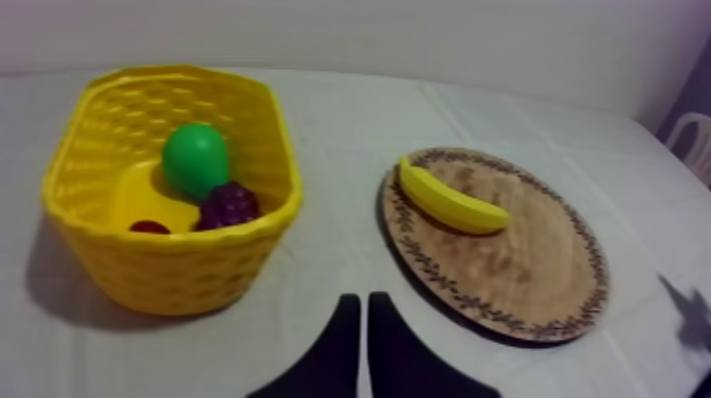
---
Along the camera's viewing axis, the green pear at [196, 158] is 14 inches out.
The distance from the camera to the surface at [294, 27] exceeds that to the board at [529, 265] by 8 inches.
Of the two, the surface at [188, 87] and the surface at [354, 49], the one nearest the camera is the surface at [188, 87].
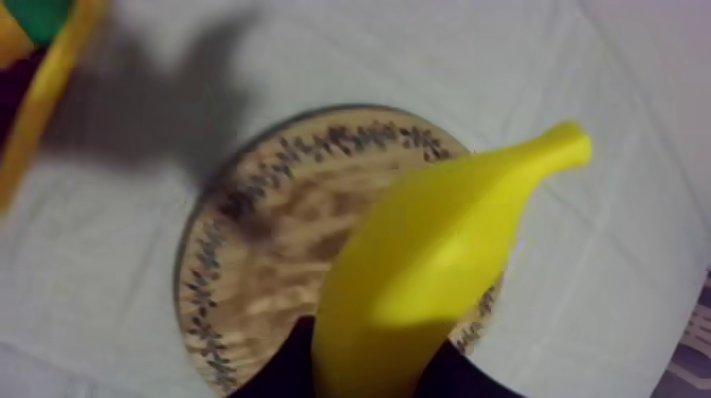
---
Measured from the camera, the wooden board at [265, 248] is 12 inches away.
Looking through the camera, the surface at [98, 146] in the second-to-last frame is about 13 inches away.
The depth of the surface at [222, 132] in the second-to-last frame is 16 inches.
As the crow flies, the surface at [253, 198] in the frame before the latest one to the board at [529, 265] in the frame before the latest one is 11 inches.
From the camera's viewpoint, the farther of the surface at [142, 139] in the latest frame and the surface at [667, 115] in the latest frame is the surface at [667, 115] in the latest frame.
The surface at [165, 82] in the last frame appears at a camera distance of 10 inches.
